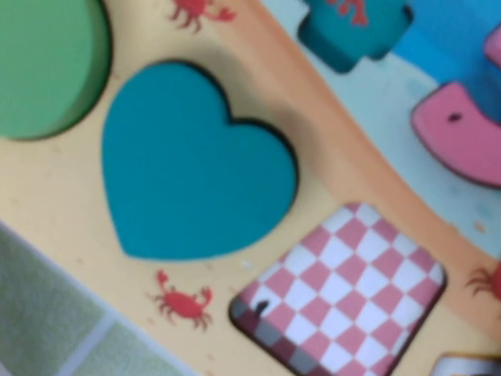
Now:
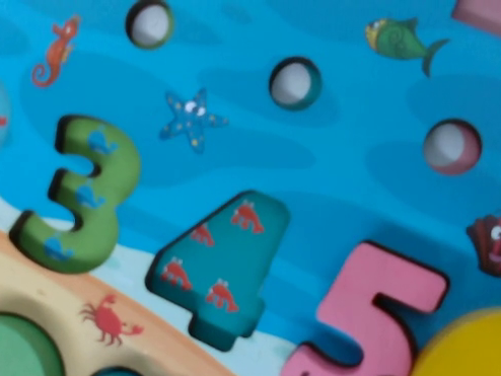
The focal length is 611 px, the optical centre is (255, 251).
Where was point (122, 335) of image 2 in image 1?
[203, 18]
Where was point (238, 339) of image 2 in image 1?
[364, 59]
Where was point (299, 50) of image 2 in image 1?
out of view
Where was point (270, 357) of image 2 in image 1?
[400, 93]
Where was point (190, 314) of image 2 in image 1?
[306, 10]
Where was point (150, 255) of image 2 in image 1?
out of view
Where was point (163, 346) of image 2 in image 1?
[257, 46]
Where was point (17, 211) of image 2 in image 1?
out of view
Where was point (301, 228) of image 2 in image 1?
out of view
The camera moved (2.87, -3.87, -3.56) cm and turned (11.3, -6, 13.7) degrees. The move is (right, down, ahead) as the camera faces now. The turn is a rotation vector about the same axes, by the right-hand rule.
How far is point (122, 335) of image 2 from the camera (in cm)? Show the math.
Same point in image 1: (203, 18)
Lens distortion: small
With the camera's turn undone = (203, 18) rotated by (-11.3, 6, -13.7) degrees = (231, 158)
Shift in y = 158 - 335 = -177 px
Pixels from centre = 158 - 251 = -93 px
Depth = (focal length * move down - pixels from centre * move ahead) / shift = (611 * (-3.87) - (-93) * (-3.56)) / (-177) = (-2364.57 - 331.08) / (-177) = -2695.65 / (-177) = 15.2 cm
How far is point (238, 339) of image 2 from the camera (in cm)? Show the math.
Same point in image 1: (364, 59)
Lens distortion: small
With the camera's turn undone = (364, 59) rotated by (-11.3, 6, -13.7) degrees = (391, 155)
Shift in y = 155 - 339 = -184 px
Pixels from centre = 155 - 251 = -96 px
Depth = (focal length * move down - pixels from centre * move ahead) / shift = (611 * (-3.87) - (-96) * (-3.56)) / (-184) = (-2364.57 - 341.76) / (-184) = -2706.33 / (-184) = 14.7 cm
